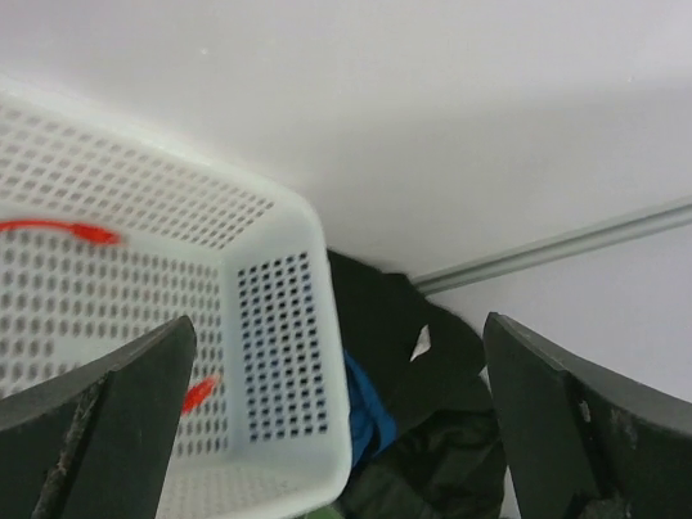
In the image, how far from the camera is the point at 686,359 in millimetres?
628

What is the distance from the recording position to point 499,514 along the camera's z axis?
64.1 cm

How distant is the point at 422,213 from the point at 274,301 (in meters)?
0.200

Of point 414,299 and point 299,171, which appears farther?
point 414,299

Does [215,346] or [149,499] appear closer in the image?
[149,499]

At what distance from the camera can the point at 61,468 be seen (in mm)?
78

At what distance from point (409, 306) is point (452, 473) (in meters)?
0.209

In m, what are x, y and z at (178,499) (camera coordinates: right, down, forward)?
(-0.112, 0.160, 0.332)

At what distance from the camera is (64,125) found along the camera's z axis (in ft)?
1.007

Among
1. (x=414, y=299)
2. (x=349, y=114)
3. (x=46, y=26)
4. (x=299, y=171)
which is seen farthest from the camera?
(x=414, y=299)

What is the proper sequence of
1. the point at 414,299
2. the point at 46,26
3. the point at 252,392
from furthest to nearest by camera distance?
the point at 414,299
the point at 252,392
the point at 46,26

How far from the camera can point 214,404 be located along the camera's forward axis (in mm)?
442

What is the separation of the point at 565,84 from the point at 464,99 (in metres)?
0.073

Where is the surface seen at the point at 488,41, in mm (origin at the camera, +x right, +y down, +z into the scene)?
(87, -133, 308)

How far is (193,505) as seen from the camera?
0.324 meters

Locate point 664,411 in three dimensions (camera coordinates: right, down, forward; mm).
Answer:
(49, 24, 77)

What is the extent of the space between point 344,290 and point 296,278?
0.124 meters

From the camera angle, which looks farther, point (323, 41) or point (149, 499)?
point (323, 41)

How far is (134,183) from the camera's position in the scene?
1.219 feet

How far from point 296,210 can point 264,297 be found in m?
0.088

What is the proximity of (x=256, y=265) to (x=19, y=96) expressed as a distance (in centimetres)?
24.7

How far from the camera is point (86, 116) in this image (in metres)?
0.310

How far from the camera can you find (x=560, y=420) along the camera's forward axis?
0.098m
